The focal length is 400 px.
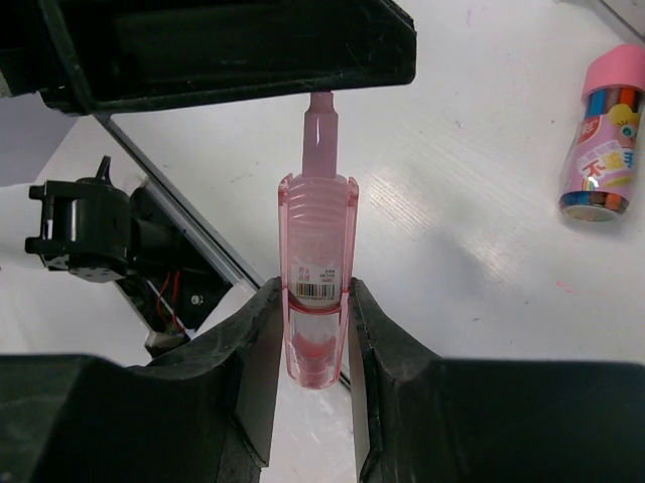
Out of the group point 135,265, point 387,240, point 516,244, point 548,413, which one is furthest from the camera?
point 135,265

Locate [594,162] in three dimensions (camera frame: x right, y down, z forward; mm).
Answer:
(185, -54, 275)

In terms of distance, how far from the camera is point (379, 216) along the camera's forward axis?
0.376 meters

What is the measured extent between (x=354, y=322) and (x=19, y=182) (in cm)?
69.1

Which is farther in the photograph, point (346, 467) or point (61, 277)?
point (61, 277)

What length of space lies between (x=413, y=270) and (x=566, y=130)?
0.173 metres

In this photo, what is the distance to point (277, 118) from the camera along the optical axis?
0.448m

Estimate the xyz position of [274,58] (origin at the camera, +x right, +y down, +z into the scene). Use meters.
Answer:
(-0.014, -0.043, 0.095)

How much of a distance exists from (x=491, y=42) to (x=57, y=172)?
60.4 centimetres

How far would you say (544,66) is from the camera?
13.51 inches

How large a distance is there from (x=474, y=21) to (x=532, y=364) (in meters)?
0.426

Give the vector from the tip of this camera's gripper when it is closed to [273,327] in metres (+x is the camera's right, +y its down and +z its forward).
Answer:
(-0.011, 0.006, -0.036)

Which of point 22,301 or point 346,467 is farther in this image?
point 22,301

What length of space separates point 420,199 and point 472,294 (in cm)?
9.6

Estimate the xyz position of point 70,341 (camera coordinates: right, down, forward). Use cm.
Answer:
(-34.0, 13.4, 50.9)

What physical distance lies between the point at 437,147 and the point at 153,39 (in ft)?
1.018

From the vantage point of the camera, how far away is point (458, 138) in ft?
1.184

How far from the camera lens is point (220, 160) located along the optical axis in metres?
0.470

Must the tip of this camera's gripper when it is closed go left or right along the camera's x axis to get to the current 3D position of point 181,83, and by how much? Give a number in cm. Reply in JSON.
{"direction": "left", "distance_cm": 3.0}

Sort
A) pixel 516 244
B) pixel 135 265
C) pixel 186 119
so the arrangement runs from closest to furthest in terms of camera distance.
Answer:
pixel 516 244
pixel 135 265
pixel 186 119

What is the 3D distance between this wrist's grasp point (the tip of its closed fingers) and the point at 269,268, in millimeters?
270

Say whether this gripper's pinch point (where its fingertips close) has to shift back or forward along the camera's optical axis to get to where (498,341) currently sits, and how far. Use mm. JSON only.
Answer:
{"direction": "forward", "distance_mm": 165}

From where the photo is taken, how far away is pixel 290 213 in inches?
5.00

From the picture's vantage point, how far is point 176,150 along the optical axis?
1.648 ft

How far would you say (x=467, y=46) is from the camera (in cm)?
37.6

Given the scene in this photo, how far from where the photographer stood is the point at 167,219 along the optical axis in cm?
47.4

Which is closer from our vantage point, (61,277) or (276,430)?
(276,430)
